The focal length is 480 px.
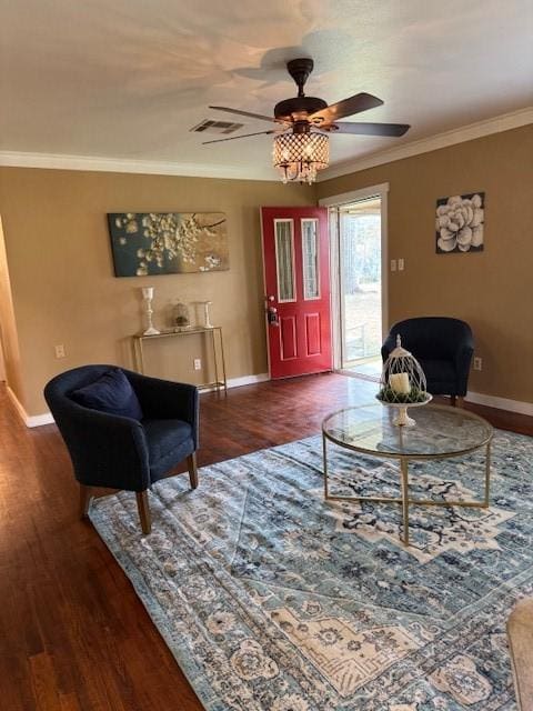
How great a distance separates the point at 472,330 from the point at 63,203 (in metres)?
3.89

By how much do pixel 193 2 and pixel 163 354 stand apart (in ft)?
11.6

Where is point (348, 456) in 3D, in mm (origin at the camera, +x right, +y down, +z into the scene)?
(553, 681, 3223)

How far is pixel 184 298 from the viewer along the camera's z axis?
5.11 m

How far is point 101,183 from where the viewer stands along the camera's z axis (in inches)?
178

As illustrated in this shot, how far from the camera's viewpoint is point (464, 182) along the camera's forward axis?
4.16m

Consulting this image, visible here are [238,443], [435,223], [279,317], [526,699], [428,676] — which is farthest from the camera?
[279,317]

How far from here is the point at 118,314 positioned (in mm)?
4742

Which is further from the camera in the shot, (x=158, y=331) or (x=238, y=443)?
(x=158, y=331)

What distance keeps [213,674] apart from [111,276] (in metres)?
3.85

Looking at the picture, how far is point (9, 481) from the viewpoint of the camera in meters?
3.26

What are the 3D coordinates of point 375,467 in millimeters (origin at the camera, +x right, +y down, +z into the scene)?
(694, 708, 3018)

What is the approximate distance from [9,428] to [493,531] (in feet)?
13.6

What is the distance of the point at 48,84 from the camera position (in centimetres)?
267

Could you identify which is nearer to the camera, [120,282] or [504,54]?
[504,54]

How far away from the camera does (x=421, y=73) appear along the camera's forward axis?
9.20ft

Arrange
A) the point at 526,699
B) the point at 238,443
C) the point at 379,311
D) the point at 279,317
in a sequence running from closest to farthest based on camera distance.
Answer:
the point at 526,699
the point at 238,443
the point at 279,317
the point at 379,311

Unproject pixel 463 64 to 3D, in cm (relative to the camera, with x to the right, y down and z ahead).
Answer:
(112, -165, 270)

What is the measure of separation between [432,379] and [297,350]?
2.19m

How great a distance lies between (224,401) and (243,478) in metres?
1.94

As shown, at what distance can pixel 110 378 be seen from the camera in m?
2.77

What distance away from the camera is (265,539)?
7.57 feet

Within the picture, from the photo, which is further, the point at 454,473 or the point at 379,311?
the point at 379,311
